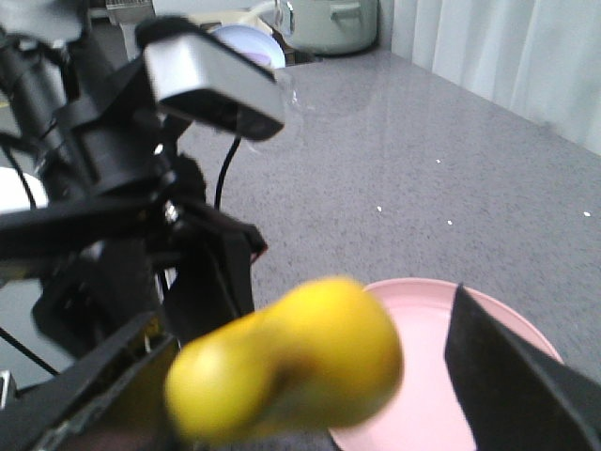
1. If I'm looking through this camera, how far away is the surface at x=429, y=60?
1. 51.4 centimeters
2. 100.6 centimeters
2
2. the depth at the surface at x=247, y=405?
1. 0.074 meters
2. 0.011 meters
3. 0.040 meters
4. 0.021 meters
1
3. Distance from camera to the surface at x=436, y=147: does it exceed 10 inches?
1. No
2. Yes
2
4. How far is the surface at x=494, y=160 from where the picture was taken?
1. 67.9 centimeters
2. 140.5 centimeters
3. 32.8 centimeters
1
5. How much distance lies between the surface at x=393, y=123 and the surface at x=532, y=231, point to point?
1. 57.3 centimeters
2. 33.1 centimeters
2
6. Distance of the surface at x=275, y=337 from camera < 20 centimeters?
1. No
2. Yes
2
